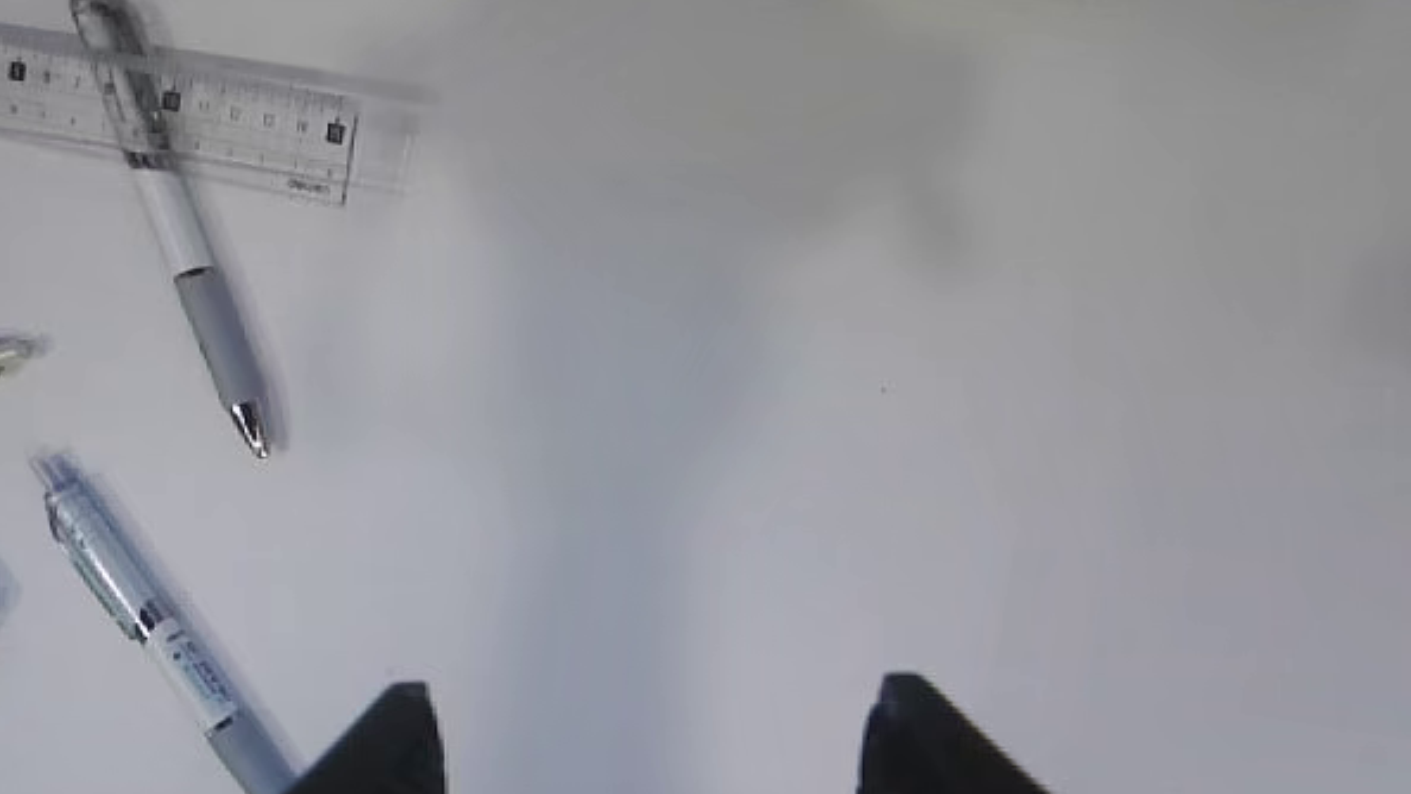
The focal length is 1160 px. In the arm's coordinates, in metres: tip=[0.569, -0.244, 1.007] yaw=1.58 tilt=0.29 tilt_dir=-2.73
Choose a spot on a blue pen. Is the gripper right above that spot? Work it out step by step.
Blue pen: at (84, 528)
Where the gripper would land: (715, 438)
Offset right in the image: about -0.182 m
Offset up in the image: about -0.027 m
Image right, in the arm's axes = (cos(yaw), sin(yaw)) = (cos(1.58), sin(1.58)) = (-0.009, 1.000)
Image up, in the arm's axes = (-sin(yaw), cos(yaw)) = (-1.000, -0.009)
Move = offset right * image right + offset up * image up = -0.182 * (-0.009, 1.000) + (-0.027) * (-1.000, -0.009) = (0.029, -0.182) m
Target = tip + move = (0.569, -0.244) + (0.029, -0.182) = (0.598, -0.426) m
Distance to move = sqrt(0.029^2 + (-0.182)^2) = 0.184 m
Lined up (within 0.02 m)? 0.184 >= 0.02, so no
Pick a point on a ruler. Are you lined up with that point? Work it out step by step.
Ruler: at (309, 136)
Where the gripper would land: (715, 438)
Offset right in the image: about -0.110 m
Offset up in the image: about 0.082 m
Image right, in the arm's axes = (cos(yaw), sin(yaw)) = (cos(1.58), sin(1.58)) = (-0.009, 1.000)
Image up, in the arm's axes = (-sin(yaw), cos(yaw)) = (-1.000, -0.009)
Move = offset right * image right + offset up * image up = -0.110 * (-0.009, 1.000) + 0.082 * (-1.000, -0.009) = (-0.081, -0.111) m
Target = tip + move = (0.569, -0.244) + (-0.081, -0.111) = (0.488, -0.355) m
Distance to move = sqrt((-0.081)^2 + (-0.111)^2) = 0.137 m
Lined up (within 0.02 m)? 0.137 >= 0.02, so no
